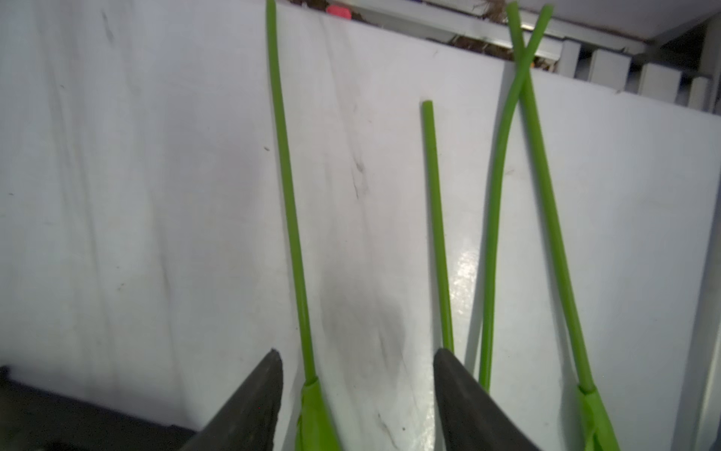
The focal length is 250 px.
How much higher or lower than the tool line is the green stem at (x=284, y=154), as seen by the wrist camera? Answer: up by 59mm
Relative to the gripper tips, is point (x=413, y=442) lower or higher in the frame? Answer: lower
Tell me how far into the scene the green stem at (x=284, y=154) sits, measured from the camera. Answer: 125mm
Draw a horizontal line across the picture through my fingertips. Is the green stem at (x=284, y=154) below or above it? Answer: above
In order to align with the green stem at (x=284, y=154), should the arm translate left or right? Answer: left
